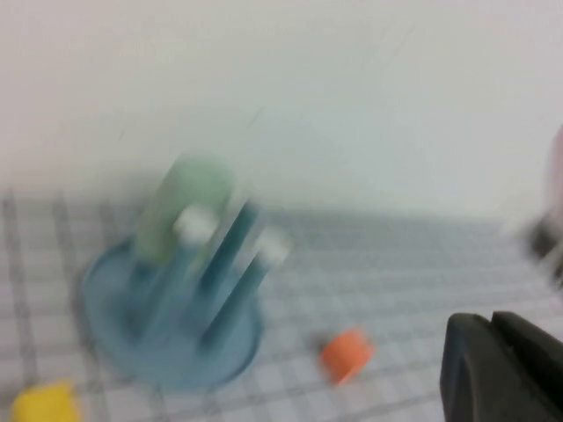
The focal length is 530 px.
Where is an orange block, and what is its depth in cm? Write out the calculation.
Position in the image: (348, 352)
Opposite edges: (327, 369), (367, 341)
Size in pixels = sqrt((367 - 327)^2 + (369 - 341)^2) = 49 px
True size: about 5.7 cm
Distance = focal length * true size / size in pixels = 530 * 5.7 / 49 = 61.7 cm
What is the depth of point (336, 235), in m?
0.858
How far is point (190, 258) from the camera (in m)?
0.485
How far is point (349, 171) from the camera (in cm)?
76.9
